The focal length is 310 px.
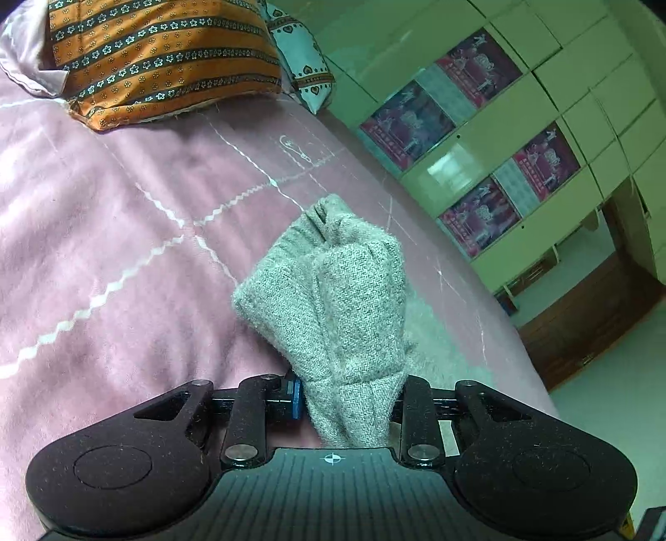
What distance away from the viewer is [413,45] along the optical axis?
4.473 feet

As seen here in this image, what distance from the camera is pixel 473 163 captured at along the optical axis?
168.0 cm

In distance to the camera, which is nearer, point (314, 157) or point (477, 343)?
point (314, 157)

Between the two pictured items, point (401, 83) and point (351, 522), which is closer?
point (351, 522)

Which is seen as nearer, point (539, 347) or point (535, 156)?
point (535, 156)

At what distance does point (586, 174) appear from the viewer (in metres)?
1.546

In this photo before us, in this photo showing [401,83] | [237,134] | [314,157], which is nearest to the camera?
[237,134]

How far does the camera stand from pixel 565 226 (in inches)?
69.50

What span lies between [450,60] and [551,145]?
0.855 m

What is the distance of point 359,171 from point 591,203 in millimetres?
2175

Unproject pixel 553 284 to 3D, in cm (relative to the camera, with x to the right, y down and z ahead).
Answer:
(368.9, -8.5, 428.4)

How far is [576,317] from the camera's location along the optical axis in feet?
8.021

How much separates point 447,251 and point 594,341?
2539mm

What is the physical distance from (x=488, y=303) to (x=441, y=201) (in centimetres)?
107.6

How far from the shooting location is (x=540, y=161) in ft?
5.199

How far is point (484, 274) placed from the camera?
2.038 metres

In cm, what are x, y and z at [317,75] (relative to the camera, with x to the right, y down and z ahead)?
(-3.8, -53.2, 64.7)

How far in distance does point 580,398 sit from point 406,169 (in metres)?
2.467

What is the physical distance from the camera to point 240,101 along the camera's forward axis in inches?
12.92

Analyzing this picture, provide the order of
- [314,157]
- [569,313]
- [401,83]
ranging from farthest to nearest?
[569,313], [401,83], [314,157]

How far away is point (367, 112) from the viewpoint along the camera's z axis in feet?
5.305

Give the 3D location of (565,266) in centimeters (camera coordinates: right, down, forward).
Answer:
(396.2, -39.2, 425.8)
